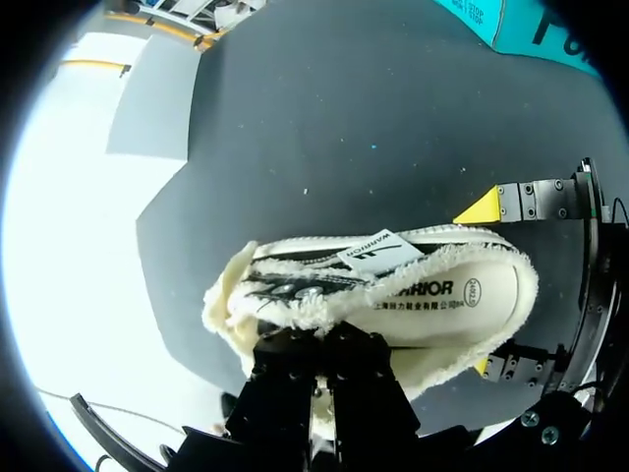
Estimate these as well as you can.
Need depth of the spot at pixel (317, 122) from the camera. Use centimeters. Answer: 15.9
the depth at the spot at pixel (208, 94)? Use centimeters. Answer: 22.0
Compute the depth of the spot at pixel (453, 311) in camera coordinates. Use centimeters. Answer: 10.4
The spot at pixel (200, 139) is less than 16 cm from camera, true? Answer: no
